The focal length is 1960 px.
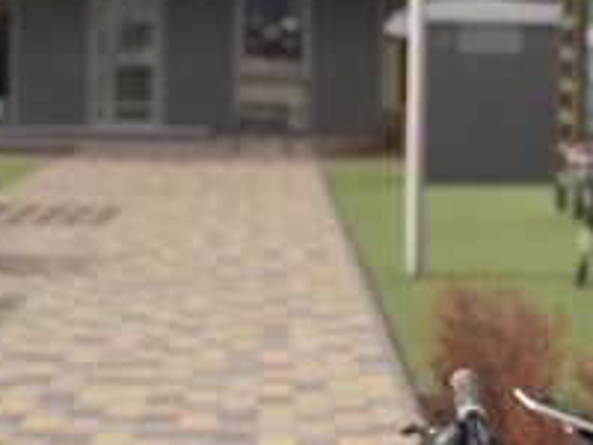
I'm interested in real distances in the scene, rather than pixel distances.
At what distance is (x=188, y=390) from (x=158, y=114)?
2536 centimetres

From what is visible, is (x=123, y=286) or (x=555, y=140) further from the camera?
(x=555, y=140)

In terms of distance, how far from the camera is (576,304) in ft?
44.4

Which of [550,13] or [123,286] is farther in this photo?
[550,13]

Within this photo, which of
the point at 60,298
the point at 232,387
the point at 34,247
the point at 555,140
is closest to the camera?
the point at 232,387

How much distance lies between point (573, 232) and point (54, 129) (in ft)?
57.0

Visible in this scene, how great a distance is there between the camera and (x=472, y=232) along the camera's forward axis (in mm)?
19038

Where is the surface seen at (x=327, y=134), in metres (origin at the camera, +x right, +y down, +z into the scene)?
(0.55, -1.54, 34.73)

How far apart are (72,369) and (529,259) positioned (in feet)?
21.9

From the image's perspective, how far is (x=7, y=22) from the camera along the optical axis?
34938 mm

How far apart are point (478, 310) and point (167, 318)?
4.31 m

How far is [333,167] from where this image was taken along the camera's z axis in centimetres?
2984

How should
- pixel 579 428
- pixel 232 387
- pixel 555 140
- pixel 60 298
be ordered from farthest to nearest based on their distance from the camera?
pixel 555 140
pixel 60 298
pixel 232 387
pixel 579 428

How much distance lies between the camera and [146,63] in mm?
35028

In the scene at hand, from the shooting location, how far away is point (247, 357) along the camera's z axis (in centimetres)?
1106

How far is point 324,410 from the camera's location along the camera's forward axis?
929 centimetres

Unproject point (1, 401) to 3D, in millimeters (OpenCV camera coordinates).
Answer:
(-1400, 855, 9643)

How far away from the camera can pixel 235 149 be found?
3363 centimetres

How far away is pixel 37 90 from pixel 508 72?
1198 cm

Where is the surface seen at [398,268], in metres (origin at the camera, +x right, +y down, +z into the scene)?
(0.81, 0.37, 15.63)

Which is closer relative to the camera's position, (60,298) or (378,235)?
(60,298)

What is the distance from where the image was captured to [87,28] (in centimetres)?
3481

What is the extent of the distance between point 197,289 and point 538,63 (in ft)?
40.2
